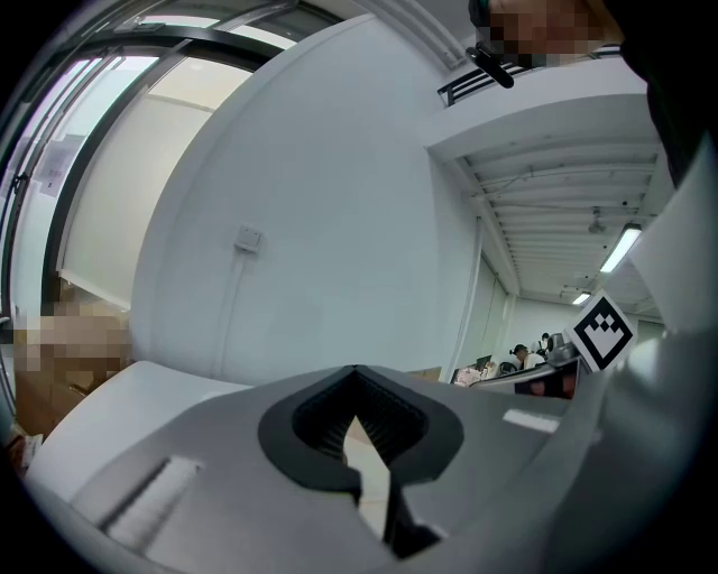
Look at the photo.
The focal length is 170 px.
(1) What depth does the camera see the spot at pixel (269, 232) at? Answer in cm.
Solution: roughly 59.2 cm
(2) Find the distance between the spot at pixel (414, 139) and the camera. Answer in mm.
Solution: roughly 1003 mm
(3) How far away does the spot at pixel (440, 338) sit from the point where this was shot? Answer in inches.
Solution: roughly 53.2 in
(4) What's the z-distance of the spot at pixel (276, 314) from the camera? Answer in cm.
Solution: roughly 63.1 cm
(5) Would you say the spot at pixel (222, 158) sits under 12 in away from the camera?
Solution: no
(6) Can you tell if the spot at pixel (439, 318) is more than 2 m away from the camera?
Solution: no
